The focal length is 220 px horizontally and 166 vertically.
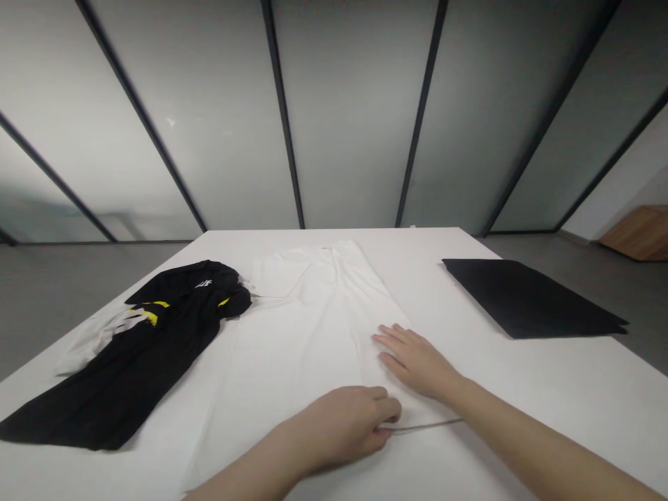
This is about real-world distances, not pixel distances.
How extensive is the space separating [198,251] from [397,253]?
769mm

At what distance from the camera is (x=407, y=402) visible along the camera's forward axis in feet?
1.134

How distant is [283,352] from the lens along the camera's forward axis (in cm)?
45.0

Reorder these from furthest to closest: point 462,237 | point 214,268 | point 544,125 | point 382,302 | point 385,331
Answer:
point 544,125 → point 462,237 → point 214,268 → point 382,302 → point 385,331

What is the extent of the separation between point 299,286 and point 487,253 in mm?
712

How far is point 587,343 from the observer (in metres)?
0.439

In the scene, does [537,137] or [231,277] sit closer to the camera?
[231,277]

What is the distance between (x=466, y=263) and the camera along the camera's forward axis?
0.742 metres

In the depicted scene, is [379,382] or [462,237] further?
[462,237]

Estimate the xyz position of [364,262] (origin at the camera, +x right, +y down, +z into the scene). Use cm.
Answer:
(10.7, 5.6, 74.8)

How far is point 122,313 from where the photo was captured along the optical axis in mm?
556

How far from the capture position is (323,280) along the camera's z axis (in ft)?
2.188

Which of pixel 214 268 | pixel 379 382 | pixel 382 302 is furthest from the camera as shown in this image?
pixel 214 268

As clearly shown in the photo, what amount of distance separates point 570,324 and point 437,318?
316 mm

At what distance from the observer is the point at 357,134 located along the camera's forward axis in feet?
5.604

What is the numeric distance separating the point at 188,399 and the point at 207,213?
233.9 cm

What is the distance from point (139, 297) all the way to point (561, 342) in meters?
1.031

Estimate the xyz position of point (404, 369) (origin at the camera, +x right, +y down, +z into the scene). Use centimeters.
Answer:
(12.6, 28.0, 37.4)

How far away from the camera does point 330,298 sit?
59.0cm

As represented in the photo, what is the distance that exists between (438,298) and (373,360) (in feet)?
0.935

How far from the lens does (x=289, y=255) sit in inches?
31.56

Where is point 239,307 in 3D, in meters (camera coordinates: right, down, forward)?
(-0.231, 0.186, 0.546)

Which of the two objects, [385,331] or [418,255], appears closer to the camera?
[385,331]
